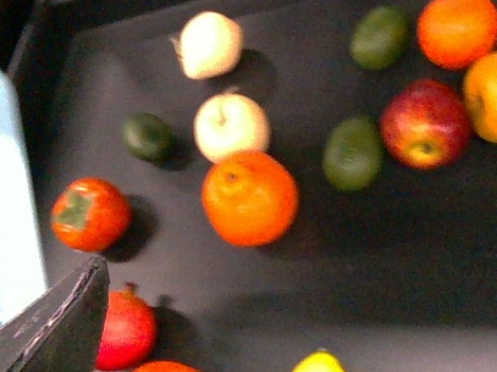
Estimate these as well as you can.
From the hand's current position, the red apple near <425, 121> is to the right.
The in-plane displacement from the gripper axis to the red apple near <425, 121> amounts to 14 centimeters right and 11 centimeters down.
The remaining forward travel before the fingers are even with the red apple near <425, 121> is 33 centimeters.
